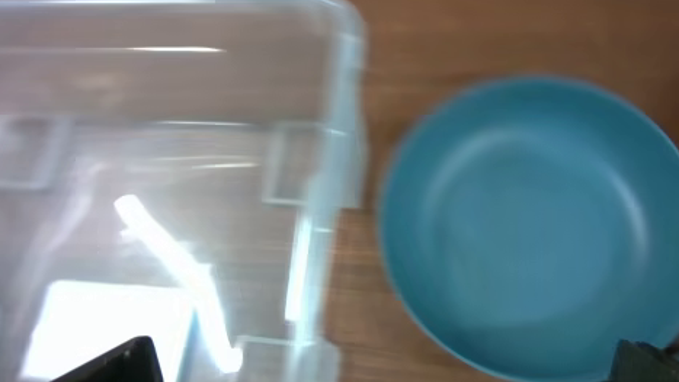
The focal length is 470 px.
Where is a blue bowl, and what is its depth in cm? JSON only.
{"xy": [544, 233], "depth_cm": 34.0}
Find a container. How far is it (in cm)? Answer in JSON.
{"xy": [150, 137], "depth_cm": 40.5}
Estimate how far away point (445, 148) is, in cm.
35.1
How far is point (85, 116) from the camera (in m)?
0.418
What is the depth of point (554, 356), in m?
0.303
